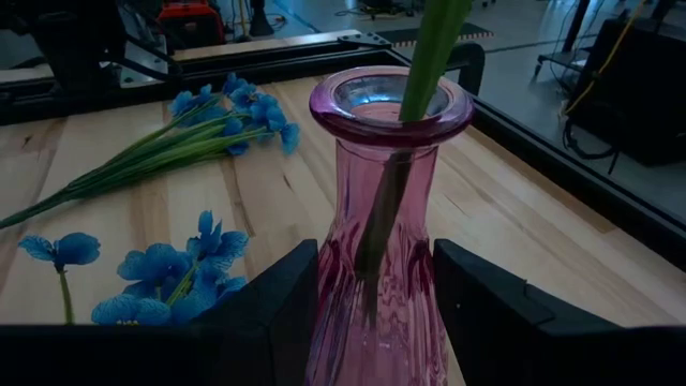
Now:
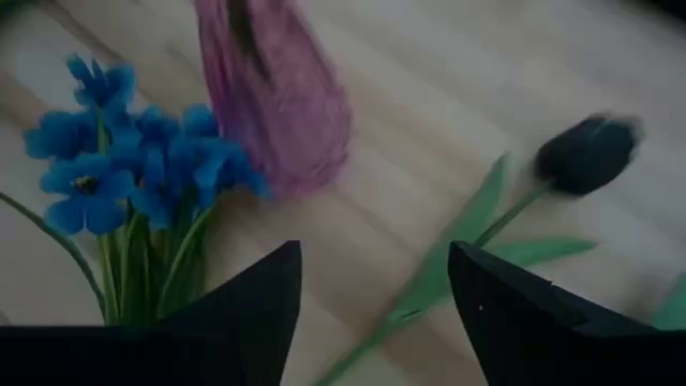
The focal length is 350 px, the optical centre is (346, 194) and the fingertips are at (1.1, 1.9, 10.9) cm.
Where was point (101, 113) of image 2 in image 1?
[197, 264]
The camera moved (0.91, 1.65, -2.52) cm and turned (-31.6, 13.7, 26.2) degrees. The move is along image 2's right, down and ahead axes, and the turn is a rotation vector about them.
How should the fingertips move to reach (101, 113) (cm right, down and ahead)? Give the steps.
Same point in image 1: (197, 264)
Lens distortion: too large to triangulate
Depth ≈ 15.1 cm
Right of the camera ≈ -10.7 cm
Down from the camera ≈ -3.6 cm
From the fingertips = (right, down, depth) - fingertips = (-10.7, -3.6, 15.1) - (1.1, 1.9, 10.9) = (-11.8, -5.5, 4.2) cm
Between the fingers? no
